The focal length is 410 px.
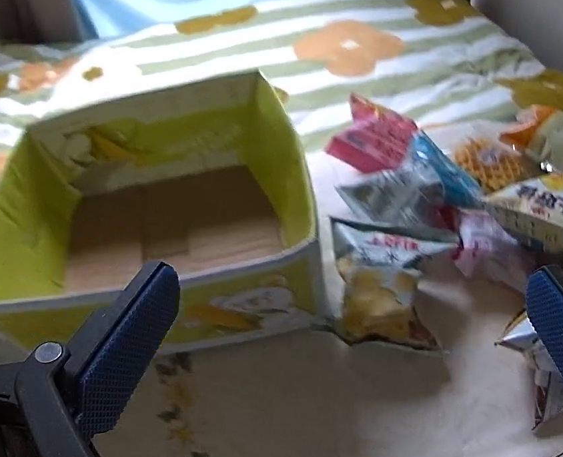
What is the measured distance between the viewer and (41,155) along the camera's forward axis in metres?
0.459

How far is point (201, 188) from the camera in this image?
508 millimetres

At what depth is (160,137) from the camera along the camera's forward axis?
48.3cm

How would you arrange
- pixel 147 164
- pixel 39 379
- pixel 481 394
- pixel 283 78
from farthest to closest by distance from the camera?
pixel 283 78 → pixel 147 164 → pixel 481 394 → pixel 39 379

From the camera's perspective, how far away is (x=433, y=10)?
3.738ft

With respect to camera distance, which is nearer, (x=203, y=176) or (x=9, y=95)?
(x=203, y=176)

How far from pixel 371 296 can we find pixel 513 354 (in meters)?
0.149

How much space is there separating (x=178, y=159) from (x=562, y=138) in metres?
0.491

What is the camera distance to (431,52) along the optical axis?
970 millimetres

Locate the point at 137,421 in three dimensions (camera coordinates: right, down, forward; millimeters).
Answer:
(-140, 184, 339)

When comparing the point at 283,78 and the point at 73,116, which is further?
the point at 283,78

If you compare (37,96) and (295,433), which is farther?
(37,96)

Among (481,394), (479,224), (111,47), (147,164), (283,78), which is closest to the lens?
(481,394)

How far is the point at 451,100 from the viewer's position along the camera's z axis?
0.824m

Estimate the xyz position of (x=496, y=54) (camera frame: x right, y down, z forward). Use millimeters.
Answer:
(580, -465, 931)

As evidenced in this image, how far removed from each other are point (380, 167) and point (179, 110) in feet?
0.803

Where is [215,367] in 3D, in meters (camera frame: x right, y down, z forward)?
(-0.065, 0.132, 0.370)

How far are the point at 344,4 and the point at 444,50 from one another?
1.363 ft

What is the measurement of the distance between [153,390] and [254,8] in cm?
123.3

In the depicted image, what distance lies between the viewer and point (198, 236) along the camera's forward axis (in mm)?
463

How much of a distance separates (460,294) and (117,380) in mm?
359

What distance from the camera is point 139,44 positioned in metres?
1.185

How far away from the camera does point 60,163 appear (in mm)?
481
